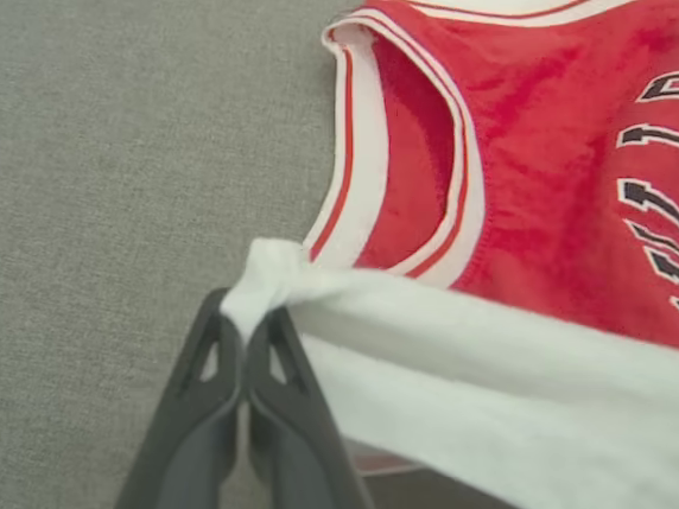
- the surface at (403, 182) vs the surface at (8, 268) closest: the surface at (8, 268)
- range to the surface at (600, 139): 28 cm
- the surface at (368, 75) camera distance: 29 cm
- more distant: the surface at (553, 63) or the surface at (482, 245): the surface at (553, 63)
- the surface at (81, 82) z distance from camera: 27 cm
